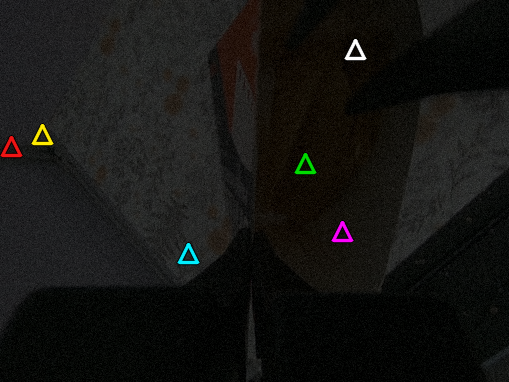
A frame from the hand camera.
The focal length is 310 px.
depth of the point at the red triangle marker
roughly 0.658 meters
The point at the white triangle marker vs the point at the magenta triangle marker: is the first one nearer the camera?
yes
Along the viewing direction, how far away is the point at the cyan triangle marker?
roughly 0.582 meters
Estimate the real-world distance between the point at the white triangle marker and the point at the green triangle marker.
roughly 0.050 meters
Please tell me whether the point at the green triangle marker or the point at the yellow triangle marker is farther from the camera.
the point at the yellow triangle marker
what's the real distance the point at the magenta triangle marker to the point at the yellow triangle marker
roughly 0.782 meters
